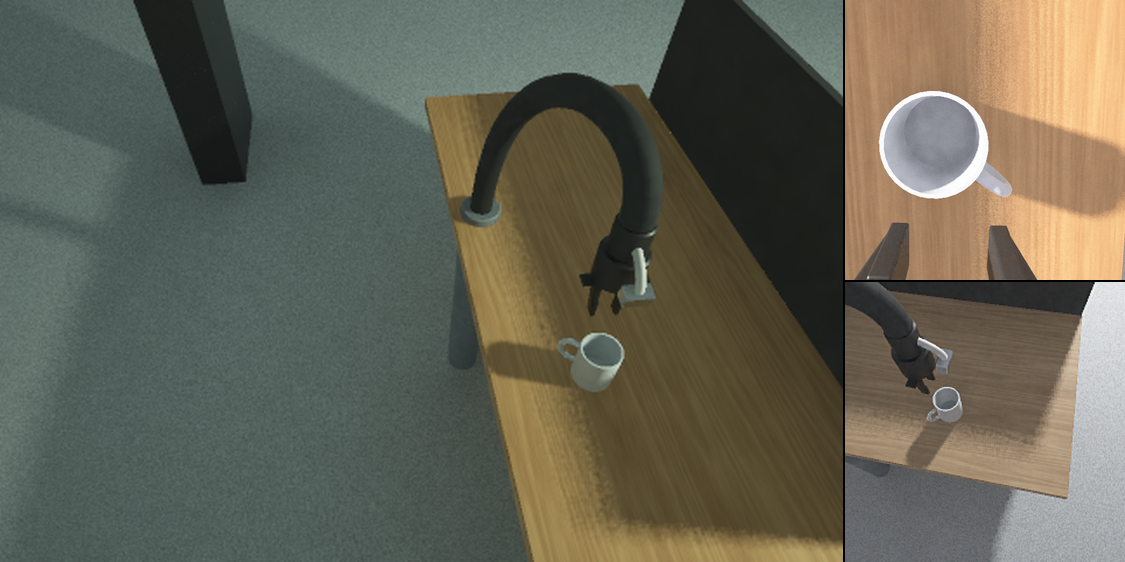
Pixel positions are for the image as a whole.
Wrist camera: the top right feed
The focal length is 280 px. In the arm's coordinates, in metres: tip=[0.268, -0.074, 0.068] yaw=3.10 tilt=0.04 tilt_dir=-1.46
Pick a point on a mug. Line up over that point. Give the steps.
Mug: pixel (938, 147)
Going straight down, the gripper lands at: (952, 161)
Gap right in the image ≈ -0.015 m
Gap up in the image ≈ 0.013 m
Image right, in the arm's axes = (cos(yaw), sin(yaw)) = (cos(3.10), sin(3.10)) = (-0.999, 0.042)
Image up, in the arm's axes = (-sin(yaw), cos(yaw)) = (-0.042, -0.999)
Move = gap right × image right + gap up × image up = -0.015 × (-0.999, 0.042) + 0.013 × (-0.042, -0.999) = (0.014, -0.014) m
Target = tip + move = (0.268, -0.074) + (0.014, -0.014) = (0.282, -0.088) m
Distance to move = √(0.014² + (-0.014)²) = 0.01980 m
Lined up already (within 0.02 m)? 0.01980 < 0.02, so yes
